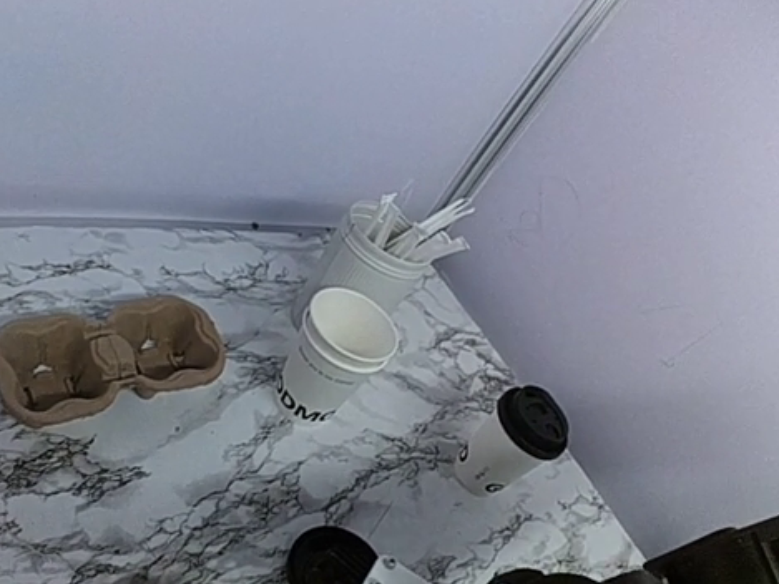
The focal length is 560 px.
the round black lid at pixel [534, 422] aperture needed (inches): 3.4
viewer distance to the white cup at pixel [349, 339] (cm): 49.5
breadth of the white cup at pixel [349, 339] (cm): 7.1
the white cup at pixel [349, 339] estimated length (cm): 13.6
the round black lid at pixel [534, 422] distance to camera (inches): 21.9
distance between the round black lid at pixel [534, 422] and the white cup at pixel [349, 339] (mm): 209
